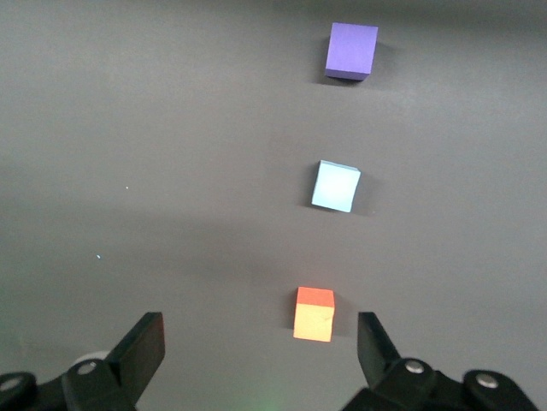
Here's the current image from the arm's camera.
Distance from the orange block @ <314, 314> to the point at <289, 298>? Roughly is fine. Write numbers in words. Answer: Seventy-three millimetres.
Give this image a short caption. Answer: Three colored blocks before an open gripper
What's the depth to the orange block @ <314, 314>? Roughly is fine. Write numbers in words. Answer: Five hundred thirty-one millimetres.
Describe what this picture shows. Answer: Three colored blocks, one purple, one pale blue and one orange, sit spaced apart on a plain grey surface, with two black gripper fingers at the bottom of the view.
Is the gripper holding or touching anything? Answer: No, the gripper's fingers are open and not holding anything.
